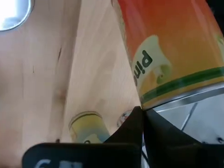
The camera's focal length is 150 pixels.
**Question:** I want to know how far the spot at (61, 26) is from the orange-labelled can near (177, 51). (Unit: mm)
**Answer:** Close to 225 mm.

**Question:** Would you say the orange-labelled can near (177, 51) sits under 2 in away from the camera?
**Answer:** No.

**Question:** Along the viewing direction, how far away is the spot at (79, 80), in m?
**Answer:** That's 0.257 m.

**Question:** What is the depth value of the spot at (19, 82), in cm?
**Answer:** 27.1 cm.

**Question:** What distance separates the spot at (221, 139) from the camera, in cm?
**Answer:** Maybe 282.9 cm.

